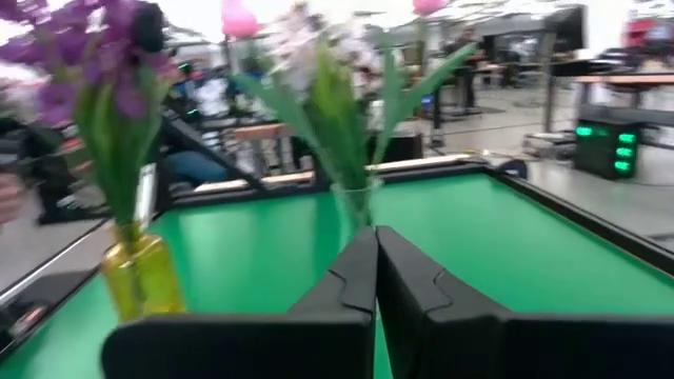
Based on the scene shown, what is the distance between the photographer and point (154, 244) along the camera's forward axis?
1.133 ft

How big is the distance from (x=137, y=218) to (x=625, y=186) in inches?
131.64

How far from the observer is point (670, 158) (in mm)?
2979

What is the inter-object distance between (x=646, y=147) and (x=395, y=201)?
3.387 m

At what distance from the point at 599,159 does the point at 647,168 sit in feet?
1.385

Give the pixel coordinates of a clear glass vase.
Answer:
(357, 203)

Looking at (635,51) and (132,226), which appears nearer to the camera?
(132,226)

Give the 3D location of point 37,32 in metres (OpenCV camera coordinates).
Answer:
(-0.223, -0.116, 0.253)

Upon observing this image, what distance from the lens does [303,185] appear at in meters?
0.754

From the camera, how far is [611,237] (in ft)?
1.444

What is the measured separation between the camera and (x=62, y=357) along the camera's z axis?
349 mm

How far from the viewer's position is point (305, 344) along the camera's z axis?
0.034 m

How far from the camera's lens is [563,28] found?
129.76 inches

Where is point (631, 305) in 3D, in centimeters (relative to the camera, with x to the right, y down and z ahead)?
(28.9, 11.7, 32.9)

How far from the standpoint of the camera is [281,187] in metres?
0.751

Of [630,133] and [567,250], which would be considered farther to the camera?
[630,133]

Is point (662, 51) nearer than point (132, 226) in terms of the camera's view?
No

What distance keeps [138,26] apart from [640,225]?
2.720 meters
